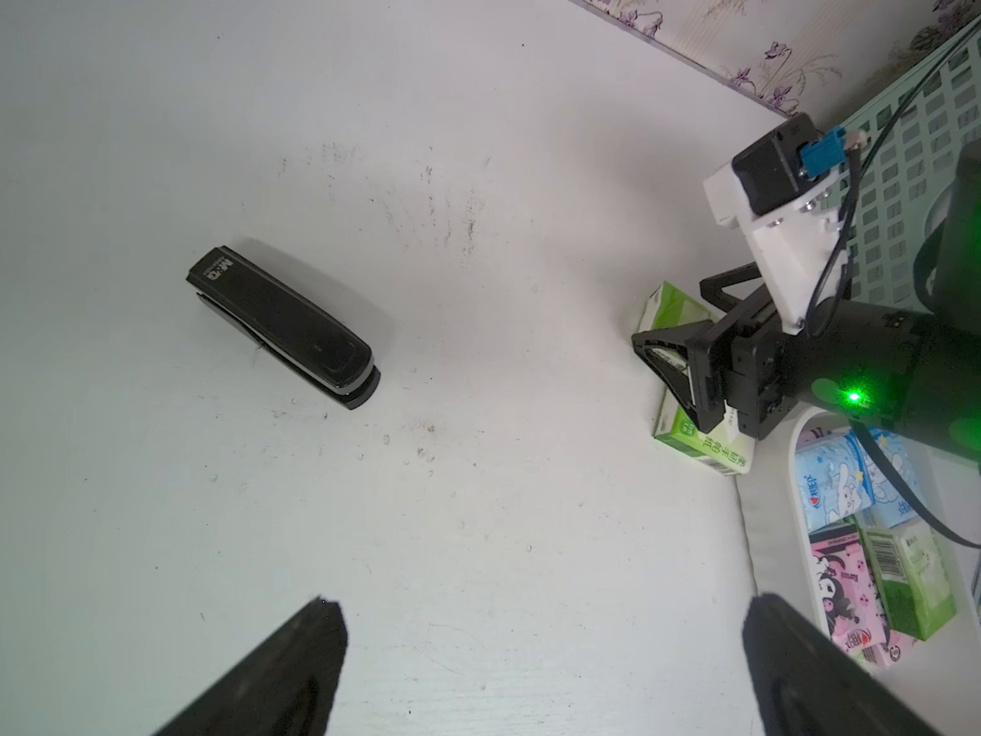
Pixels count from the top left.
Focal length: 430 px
Along the approach direction, how far is the black stapler past the fingertips (millimeters)?
146 millimetres.

Do you know how far the fingertips are from the storage box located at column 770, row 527 (millimeters)?
285 millimetres.

How far sideways must you move the gripper to be aligned with the black stapler (millimeters)?
Left: 139 millimetres.

In the gripper's own frame, what's the up/down move from the current aim to the black stapler (millimeters)?
Up: 4 millimetres.

